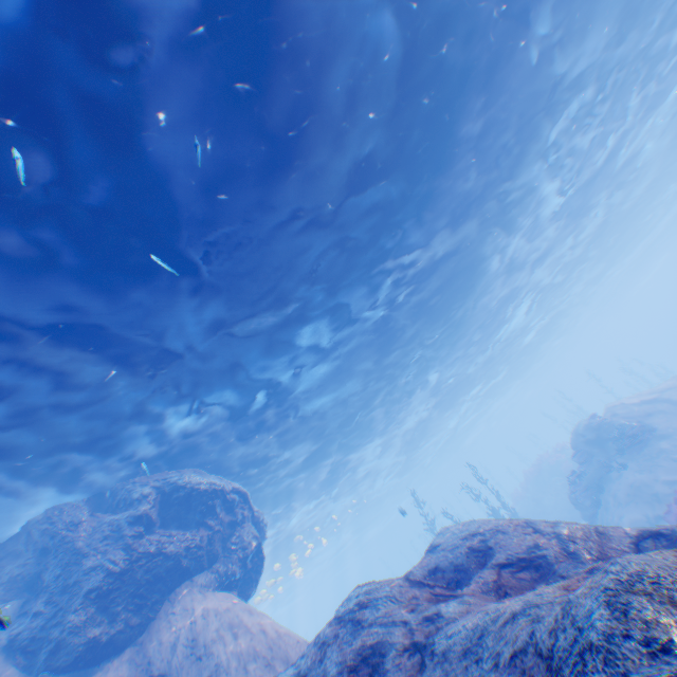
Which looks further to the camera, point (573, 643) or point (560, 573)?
point (560, 573)

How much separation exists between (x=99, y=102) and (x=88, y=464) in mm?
9724

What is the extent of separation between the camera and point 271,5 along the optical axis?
588 centimetres

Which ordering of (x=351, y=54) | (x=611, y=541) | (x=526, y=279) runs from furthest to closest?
(x=526, y=279) > (x=351, y=54) > (x=611, y=541)

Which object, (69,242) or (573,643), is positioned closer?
(573,643)

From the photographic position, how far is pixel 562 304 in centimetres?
3434

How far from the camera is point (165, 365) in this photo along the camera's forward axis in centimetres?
952

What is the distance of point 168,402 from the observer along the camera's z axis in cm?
1052

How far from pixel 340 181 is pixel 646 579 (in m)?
9.12

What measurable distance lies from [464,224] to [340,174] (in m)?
7.33

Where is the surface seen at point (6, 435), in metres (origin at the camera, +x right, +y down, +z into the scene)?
(-7.90, 2.31, 8.06)

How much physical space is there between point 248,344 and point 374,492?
113 ft

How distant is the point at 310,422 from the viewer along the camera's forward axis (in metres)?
17.4

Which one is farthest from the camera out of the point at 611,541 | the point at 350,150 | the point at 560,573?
the point at 350,150

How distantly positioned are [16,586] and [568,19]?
2293cm

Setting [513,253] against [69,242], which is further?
[513,253]

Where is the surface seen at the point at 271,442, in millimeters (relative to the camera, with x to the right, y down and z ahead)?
(-3228, 5007, 16266)

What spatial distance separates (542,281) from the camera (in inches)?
1003

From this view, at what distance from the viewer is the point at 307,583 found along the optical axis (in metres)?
55.0

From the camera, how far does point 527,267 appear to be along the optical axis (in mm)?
21578

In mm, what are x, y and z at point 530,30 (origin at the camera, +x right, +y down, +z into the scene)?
(5424, -8711, 9562)

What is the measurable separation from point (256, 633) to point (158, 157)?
37.1ft

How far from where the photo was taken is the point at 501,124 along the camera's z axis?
11.4 meters
